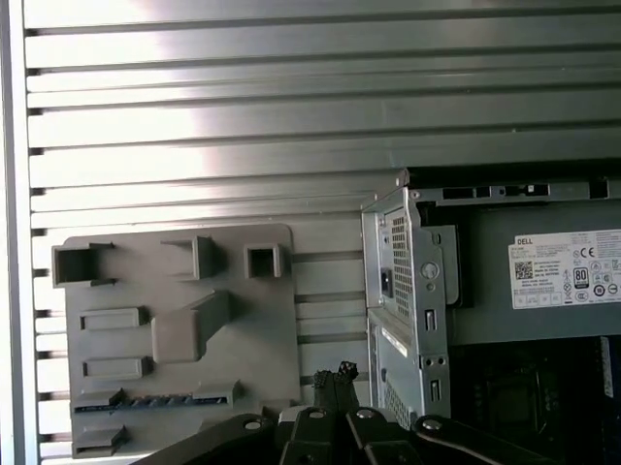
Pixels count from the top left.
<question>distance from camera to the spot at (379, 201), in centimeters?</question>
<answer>29</answer>
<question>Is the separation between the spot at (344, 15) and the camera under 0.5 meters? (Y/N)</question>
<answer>Y</answer>
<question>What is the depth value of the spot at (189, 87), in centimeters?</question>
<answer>38</answer>
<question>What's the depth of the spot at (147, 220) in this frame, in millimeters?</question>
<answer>373</answer>
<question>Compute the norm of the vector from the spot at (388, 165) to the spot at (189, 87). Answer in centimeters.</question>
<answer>21</answer>
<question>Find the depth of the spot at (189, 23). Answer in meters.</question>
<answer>0.38</answer>
